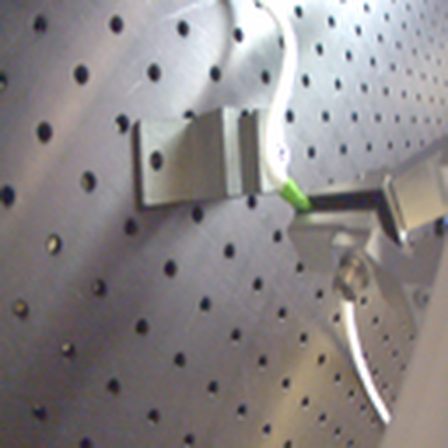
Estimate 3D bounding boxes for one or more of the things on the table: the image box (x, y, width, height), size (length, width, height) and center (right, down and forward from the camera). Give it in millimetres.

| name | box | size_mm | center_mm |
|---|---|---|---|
| metal angle bracket | [136, 108, 137, 98] | [53, 30, 29] | [-10, -22, 165] |

